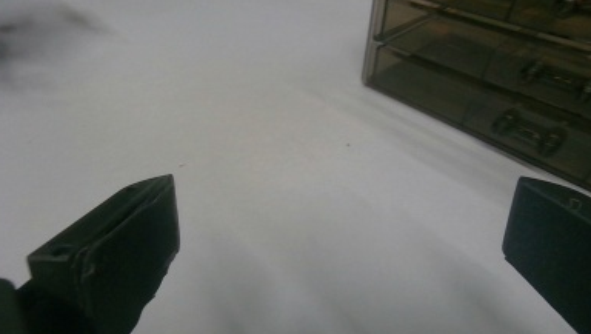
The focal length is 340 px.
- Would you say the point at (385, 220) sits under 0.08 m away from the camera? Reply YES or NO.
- NO
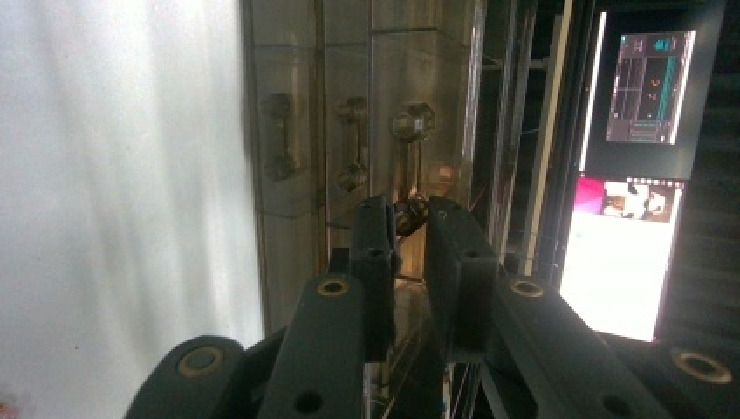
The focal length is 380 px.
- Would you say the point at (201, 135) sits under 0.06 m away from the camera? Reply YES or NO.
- NO
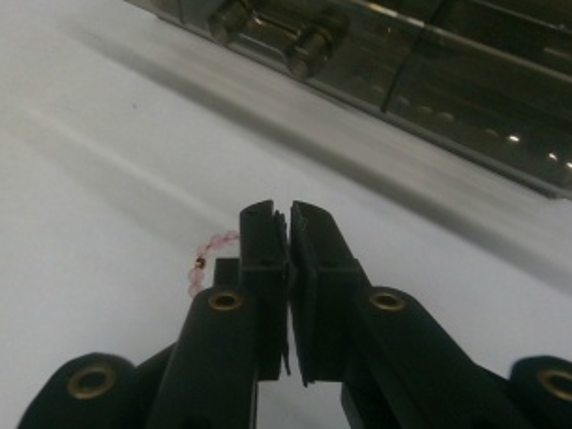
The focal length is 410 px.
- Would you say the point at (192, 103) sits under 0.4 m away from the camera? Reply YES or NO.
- YES
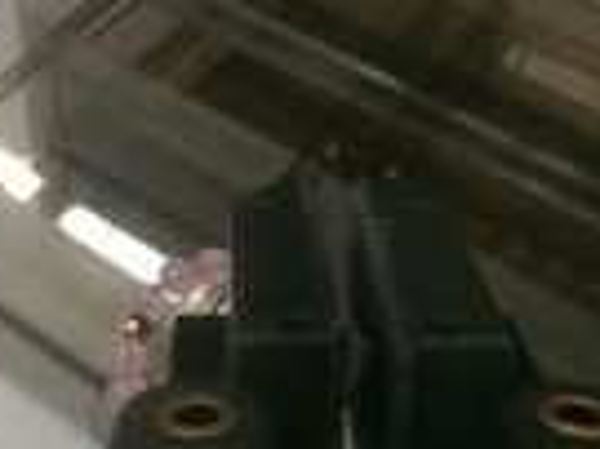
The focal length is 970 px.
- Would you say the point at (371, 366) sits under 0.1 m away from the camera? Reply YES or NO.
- YES
